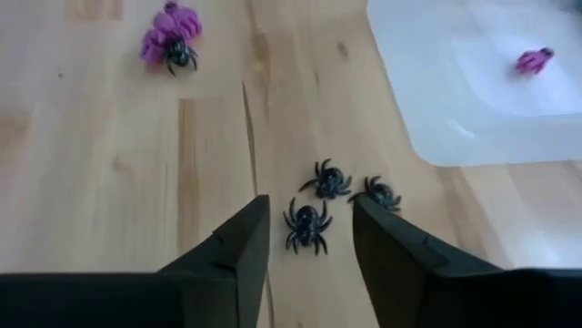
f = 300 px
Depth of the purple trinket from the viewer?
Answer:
Approximately 24.3 cm
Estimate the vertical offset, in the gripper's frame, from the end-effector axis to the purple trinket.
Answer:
Up 5.1 cm
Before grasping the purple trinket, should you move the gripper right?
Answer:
Yes
